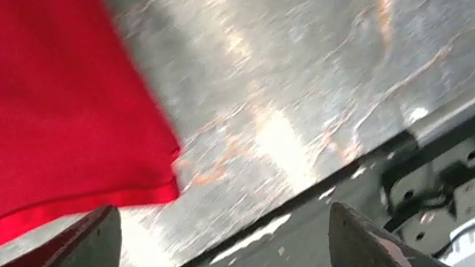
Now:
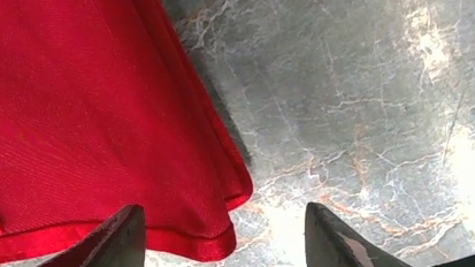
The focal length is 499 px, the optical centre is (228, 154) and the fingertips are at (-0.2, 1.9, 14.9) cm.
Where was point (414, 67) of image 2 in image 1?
[286, 33]
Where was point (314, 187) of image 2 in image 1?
[223, 138]
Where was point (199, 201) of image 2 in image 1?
[152, 157]
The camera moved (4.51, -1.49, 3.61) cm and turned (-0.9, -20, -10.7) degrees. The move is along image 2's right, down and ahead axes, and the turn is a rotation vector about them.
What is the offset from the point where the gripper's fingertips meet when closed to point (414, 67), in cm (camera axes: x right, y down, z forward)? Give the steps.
Same point in image 1: (286, 33)
Lens distortion: small
Corrected for the turn = (286, 33) rotated by (0.9, 20, 10.7) degrees = (504, 42)
Shift in x = 504 - 414 = 90 px
Pixels from centre = 504 - 228 = 276 px
Depth = (focal length * move right - pixels from centre * move ahead) / shift = (499 * 4.51 - 276 * 3.61) / 90 = (2250.49 - 996.36) / 90 = 1254.13 / 90 = 13.9 cm
Right of the camera = (x - centre x) * depth / focal length = (414 - 228) * 13.9 / 499 = 5.2 cm
Down from the camera = (y - centre y) * depth / focal length = (67 - 154) * 13.9 / 499 = -2.4 cm
From the fingertips = (right, down, depth) - fingertips = (5.2, -2.4, 13.9) - (-0.2, 1.9, 14.9) = (5.4, -4.3, -1.0) cm
Between the fingers? no
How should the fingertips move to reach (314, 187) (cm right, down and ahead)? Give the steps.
Same point in image 1: (223, 138)
Lens distortion: small
Corrected for the turn = (223, 138) rotated by (0.9, 20, 10.7) degrees = (407, 145)
Shift in x = 407 - 314 = 93 px
Pixels from centre = 407 - 228 = 179 px
Depth = (focal length * move right - pixels from centre * move ahead) / shift = (499 * 4.51 - 179 * 3.61) / 93 = (2250.49 - 646.19) / 93 = 1604.3 / 93 = 17.3 cm
Right of the camera = (x - centre x) * depth / focal length = (314 - 228) * 17.3 / 499 = 3.0 cm
Down from the camera = (y - centre y) * depth / focal length = (187 - 154) * 17.3 / 499 = 1.1 cm
From the fingertips = (right, down, depth) - fingertips = (3.0, 1.1, 17.3) - (-0.2, 1.9, 14.9) = (3.2, -0.8, 2.4) cm
Between the fingers? no
